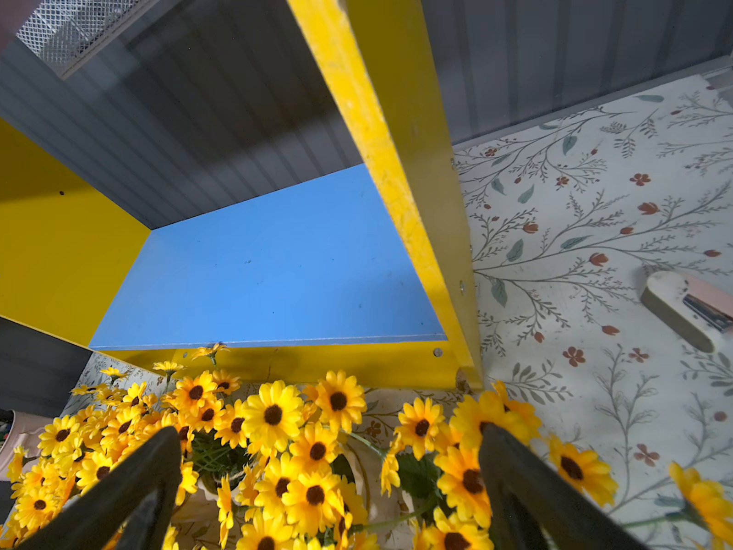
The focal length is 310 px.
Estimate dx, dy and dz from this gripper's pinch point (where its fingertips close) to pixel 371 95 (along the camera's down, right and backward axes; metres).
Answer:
(-0.099, 0.011, 0.003)

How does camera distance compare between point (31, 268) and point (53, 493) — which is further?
point (31, 268)

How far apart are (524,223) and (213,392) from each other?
1.303 feet

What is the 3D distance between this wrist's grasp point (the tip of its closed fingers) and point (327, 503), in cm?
13.3

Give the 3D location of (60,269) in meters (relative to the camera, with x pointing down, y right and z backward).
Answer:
(-0.007, -0.423, -0.382)

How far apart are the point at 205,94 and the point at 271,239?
1.078ft

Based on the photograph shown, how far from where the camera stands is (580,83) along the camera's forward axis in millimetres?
475

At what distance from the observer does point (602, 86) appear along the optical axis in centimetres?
47.7

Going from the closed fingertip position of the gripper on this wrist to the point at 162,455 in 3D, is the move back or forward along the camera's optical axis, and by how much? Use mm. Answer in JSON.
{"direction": "back", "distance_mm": 22}

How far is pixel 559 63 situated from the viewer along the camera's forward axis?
45.5 cm

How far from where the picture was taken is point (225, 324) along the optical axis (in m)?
0.313

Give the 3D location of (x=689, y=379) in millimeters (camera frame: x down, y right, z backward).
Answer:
(79, 259, -282)

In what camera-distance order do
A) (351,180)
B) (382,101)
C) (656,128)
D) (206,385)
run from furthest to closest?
1. (656,128)
2. (351,180)
3. (206,385)
4. (382,101)

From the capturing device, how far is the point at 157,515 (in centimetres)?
7.1

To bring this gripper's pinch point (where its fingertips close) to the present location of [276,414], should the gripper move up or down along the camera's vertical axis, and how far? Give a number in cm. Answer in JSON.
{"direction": "down", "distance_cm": 3.6}

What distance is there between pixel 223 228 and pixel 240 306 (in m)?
0.149

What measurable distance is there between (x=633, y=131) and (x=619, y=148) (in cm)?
3.0

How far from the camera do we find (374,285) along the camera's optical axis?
267mm

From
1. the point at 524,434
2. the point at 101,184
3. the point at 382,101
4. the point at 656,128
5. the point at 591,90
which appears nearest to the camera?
the point at 382,101

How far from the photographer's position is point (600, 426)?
286 mm

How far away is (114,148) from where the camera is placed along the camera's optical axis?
1.946ft

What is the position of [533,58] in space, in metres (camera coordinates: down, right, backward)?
(-0.280, 0.229, -0.450)

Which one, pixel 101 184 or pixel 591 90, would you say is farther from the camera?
pixel 101 184

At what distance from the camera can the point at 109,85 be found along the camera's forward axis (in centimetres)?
48.8

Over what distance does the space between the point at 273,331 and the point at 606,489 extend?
0.809 ft

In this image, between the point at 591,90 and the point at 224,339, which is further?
the point at 591,90

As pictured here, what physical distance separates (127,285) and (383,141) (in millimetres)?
512
